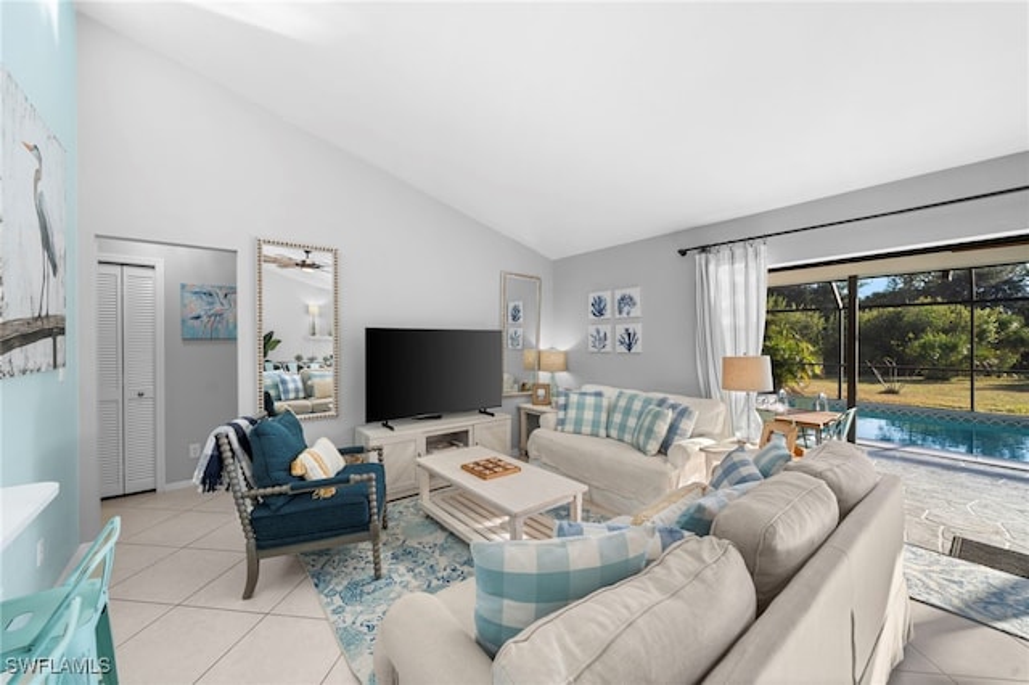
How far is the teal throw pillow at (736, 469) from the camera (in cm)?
171.9
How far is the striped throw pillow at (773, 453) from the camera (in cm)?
178.9
